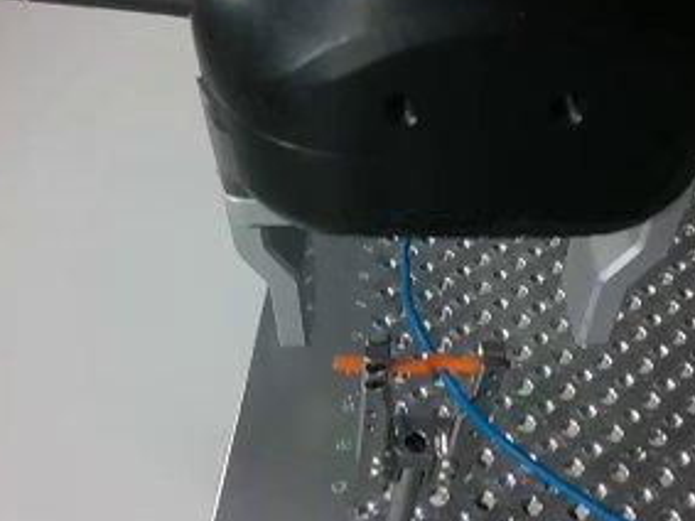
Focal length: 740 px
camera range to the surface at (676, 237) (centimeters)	42.4
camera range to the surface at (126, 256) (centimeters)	41.0
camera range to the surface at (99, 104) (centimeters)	50.3
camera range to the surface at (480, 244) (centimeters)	41.3
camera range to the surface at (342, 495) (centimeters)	31.6
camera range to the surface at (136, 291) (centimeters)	39.3
